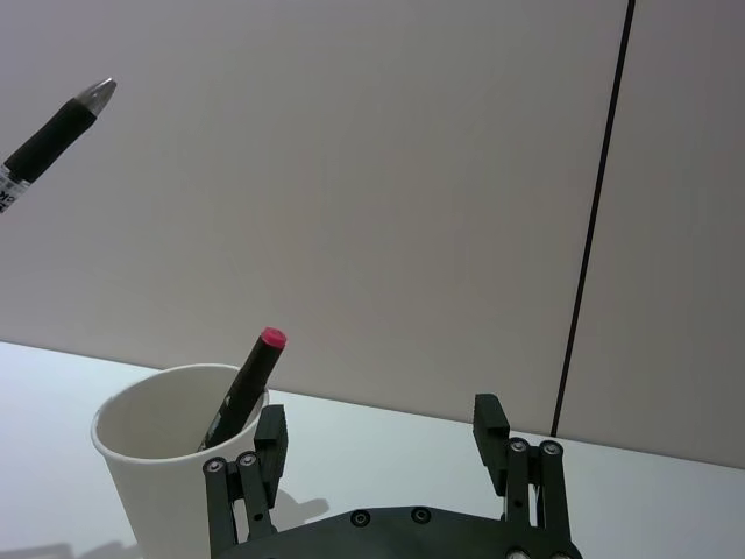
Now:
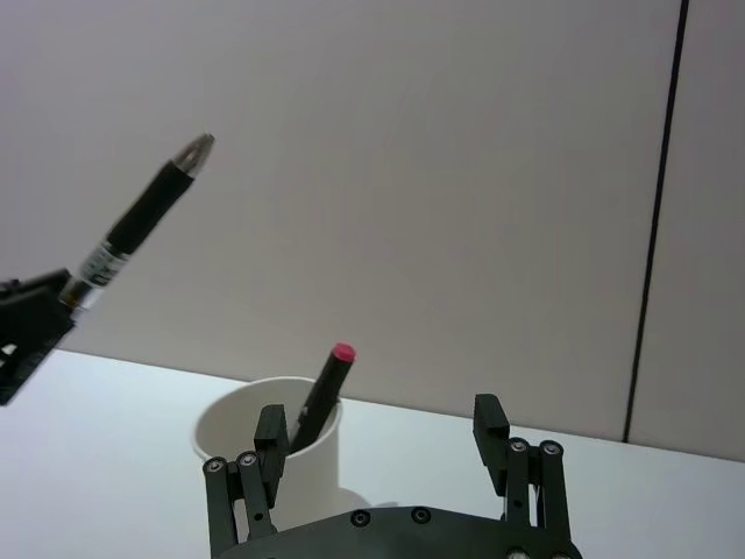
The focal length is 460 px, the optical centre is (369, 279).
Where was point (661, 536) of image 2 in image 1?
[583, 526]
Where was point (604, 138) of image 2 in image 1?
[550, 131]
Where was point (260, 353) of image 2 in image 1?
[184, 340]
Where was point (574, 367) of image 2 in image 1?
[508, 361]
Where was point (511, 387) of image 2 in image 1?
[446, 380]
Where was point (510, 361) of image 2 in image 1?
[446, 354]
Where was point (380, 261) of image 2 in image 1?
[318, 246]
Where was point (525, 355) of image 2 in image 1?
[462, 348]
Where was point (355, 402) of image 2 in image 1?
[281, 393]
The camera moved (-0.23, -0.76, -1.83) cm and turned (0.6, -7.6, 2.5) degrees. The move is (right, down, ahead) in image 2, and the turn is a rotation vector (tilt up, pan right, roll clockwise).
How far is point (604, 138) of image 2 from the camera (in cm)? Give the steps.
In image 1: (550, 131)
Lens distortion: small
Corrected for the turn = (550, 131) rotated by (-0.6, 7.6, -2.5) degrees = (617, 118)
Parallax in y = 118 - 138 = -20 px
Pixels from centre = 118 - 279 = -161 px
Depth = (focal length * move down - pixels from centre * move ahead) / parallax = (460 * (-0.76) - (-161) * (-1.83)) / (-20) = (-349.6 - 294.63) / (-20) = -644.23 / (-20) = 32.2 cm
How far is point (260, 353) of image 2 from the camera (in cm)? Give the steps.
In image 1: (184, 340)
Lens distortion: small
Corrected for the turn = (184, 340) rotated by (-0.6, 7.6, -2.5) degrees = (254, 349)
Parallax in x = 254 - 260 = -6 px, too small to triangulate
Depth by eye: about 51.3 cm
